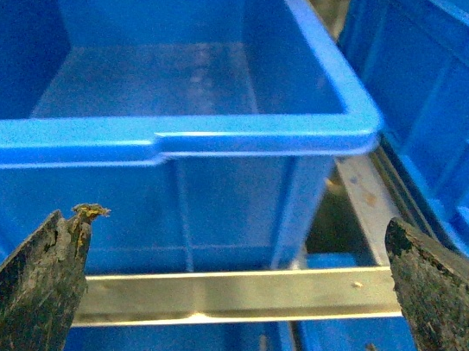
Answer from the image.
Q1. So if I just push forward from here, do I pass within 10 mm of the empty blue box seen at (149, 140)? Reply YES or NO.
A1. NO

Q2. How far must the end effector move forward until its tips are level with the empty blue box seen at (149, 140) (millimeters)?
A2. 63 mm

